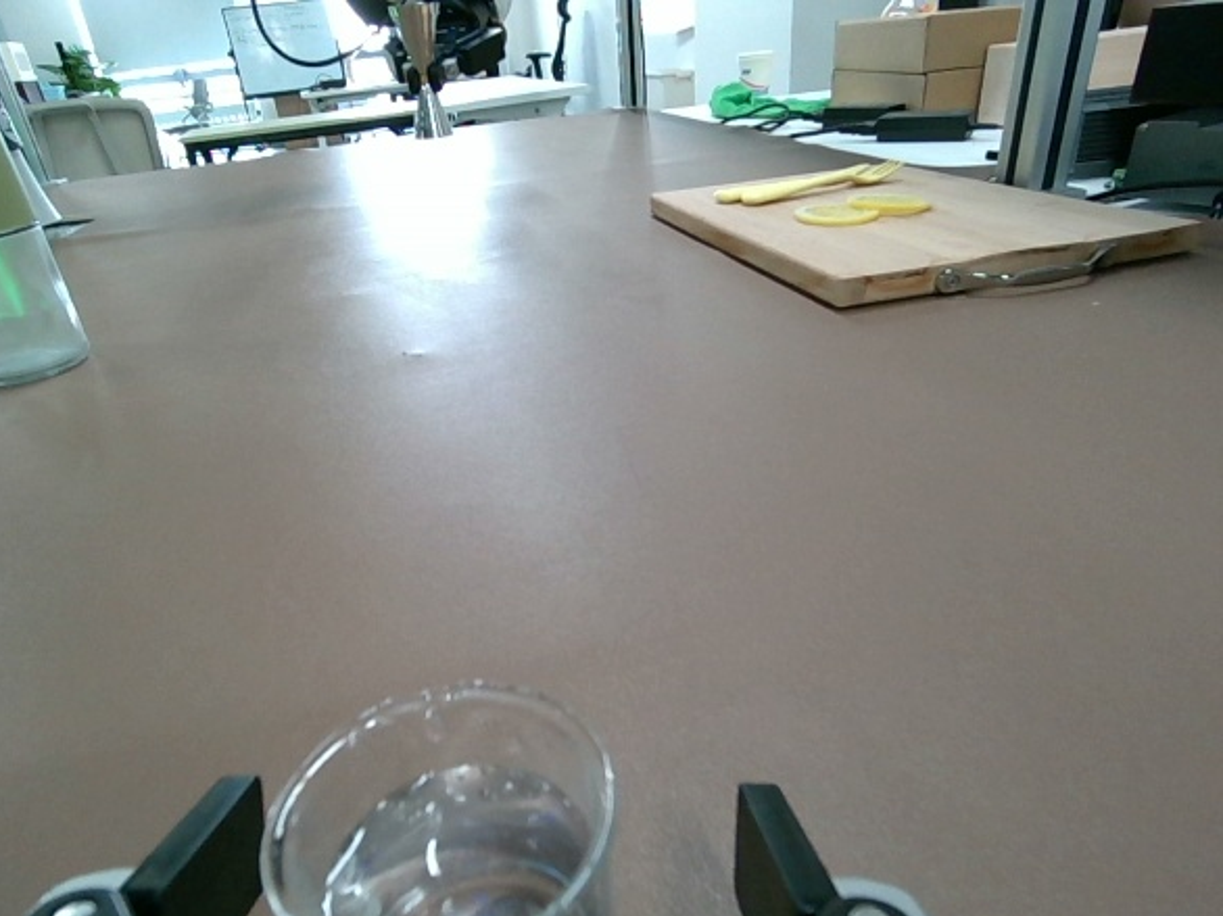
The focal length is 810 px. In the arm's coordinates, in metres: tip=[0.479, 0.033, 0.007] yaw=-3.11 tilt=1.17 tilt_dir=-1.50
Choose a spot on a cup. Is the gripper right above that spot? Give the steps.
Cup: at (437, 856)
Spot straight below the gripper: (510, 814)
Gap right in the image ≈ -0.015 m
Gap up in the image ≈ -0.007 m
Image right, in the arm's axes = (cos(yaw), sin(yaw)) = (cos(-3.11), sin(-3.11)) = (-1.000, -0.032)
Image up, in the arm's axes = (-sin(yaw), cos(yaw)) = (0.032, -1.000)
Move = gap right · image right + gap up · image up = -0.015 · (-1.000, -0.032) + (-0.007) · (0.032, -1.000) = (0.015, 0.007) m
Target = tip + move = (0.479, 0.033) + (0.015, 0.007) = (0.494, 0.040) m
Distance to move = √(0.015² + 0.007²) = 0.017 m
Lined up (within 0.02 m)? 0.017 < 0.02, so yes
